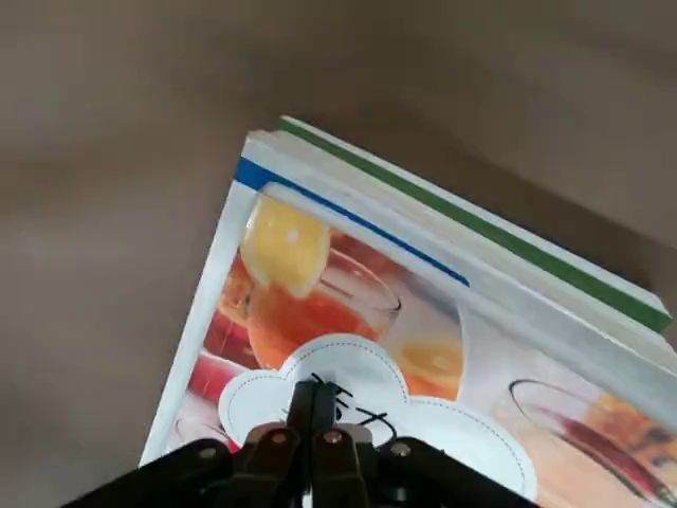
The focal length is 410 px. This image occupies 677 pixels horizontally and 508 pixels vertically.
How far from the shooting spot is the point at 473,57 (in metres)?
0.154

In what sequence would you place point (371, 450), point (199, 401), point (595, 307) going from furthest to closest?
point (199, 401) > point (595, 307) > point (371, 450)

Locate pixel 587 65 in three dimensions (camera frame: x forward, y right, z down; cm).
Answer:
(14.5, 8.8, -6.8)

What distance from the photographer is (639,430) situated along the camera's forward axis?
0.416 ft

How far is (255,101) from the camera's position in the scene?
184 mm

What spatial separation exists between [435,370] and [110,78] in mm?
203

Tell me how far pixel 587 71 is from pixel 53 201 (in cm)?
27.4

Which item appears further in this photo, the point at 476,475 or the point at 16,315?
the point at 16,315

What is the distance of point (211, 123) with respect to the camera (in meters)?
0.193

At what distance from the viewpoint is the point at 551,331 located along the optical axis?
126mm

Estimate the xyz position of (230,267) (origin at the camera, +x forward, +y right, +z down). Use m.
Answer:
(0.154, -0.041, 0.004)

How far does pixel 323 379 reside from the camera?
15.3cm

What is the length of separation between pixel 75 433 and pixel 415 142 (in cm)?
32.1

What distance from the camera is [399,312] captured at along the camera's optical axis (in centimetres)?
13.8

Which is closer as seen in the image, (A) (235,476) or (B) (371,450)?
(A) (235,476)

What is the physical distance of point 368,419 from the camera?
15.3 centimetres

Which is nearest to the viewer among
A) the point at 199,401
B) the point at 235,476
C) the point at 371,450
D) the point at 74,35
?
the point at 235,476

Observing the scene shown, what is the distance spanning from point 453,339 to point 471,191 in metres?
0.067

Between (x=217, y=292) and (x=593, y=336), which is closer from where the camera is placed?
(x=593, y=336)

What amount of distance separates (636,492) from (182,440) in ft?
0.586

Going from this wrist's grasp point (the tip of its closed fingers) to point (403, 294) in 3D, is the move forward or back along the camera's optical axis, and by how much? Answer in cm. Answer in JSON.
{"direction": "back", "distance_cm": 1.9}

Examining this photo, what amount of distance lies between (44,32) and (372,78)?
16.8 cm

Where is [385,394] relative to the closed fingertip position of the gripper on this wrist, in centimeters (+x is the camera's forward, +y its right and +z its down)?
(-0.8, 2.5, -0.5)

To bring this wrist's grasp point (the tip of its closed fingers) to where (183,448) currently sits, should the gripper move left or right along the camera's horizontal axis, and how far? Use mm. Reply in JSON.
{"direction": "left", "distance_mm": 31}

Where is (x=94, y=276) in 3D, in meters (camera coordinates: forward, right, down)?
(0.247, -0.149, 0.013)

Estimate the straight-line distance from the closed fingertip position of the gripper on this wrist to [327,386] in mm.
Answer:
16

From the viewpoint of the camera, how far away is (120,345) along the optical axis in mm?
260
